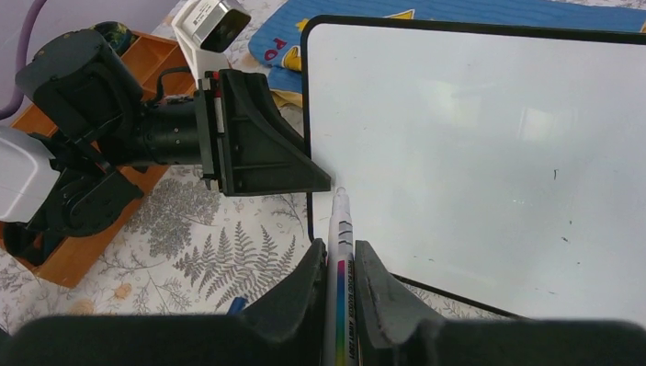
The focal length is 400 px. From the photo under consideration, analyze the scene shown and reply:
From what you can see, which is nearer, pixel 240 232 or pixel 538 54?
pixel 538 54

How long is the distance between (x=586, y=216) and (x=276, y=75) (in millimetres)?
402

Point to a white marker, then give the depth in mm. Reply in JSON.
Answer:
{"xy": [341, 279], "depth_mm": 118}

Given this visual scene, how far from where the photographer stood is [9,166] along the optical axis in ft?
0.925

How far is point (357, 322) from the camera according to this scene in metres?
0.100

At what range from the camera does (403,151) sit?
0.964 ft

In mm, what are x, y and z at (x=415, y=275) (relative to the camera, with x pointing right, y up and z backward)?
(80, -79, -334)

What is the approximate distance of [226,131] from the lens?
0.312 metres

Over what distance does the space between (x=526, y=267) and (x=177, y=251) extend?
36.2cm

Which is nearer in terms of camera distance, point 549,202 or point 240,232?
point 549,202

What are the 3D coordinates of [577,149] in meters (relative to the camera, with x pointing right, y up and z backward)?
(0.155, 0.020, -0.233)

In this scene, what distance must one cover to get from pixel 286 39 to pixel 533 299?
450 millimetres

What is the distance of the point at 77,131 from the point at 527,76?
31.5 centimetres

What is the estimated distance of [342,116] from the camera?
30.9 centimetres

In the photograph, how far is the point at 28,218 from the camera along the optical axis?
30.2cm

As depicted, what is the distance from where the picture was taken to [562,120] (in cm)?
23.1

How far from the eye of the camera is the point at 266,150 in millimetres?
324

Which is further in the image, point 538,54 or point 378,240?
point 378,240
